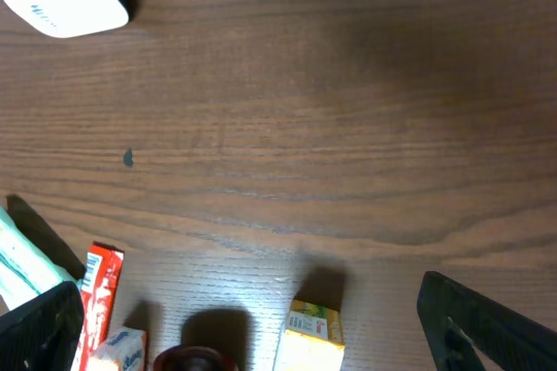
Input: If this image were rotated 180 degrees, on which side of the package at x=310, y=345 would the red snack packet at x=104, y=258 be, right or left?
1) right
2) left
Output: 1
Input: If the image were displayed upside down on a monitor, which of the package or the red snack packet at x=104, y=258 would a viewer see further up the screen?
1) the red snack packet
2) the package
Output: 2
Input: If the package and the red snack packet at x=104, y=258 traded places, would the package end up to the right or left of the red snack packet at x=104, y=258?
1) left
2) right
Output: 1
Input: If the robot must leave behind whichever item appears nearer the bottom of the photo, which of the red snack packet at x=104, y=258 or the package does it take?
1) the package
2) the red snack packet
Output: 2
